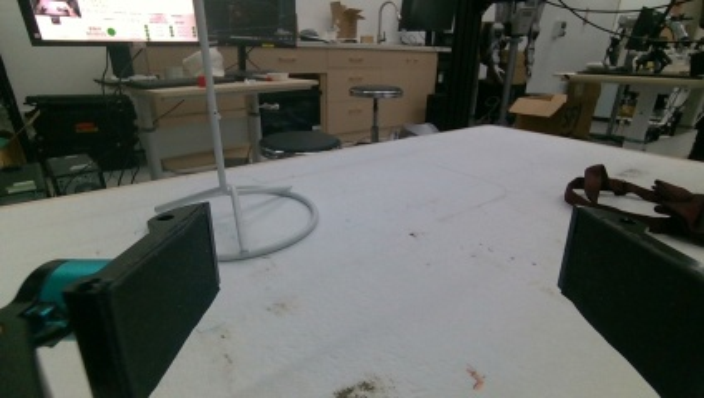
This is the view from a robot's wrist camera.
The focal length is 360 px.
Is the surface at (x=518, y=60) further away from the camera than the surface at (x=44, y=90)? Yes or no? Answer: yes
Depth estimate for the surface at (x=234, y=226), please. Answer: about 300 mm
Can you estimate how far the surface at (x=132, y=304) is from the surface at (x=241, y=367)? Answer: about 123 mm
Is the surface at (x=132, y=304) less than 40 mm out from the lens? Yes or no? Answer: no
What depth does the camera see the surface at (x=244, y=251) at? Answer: about 257 mm
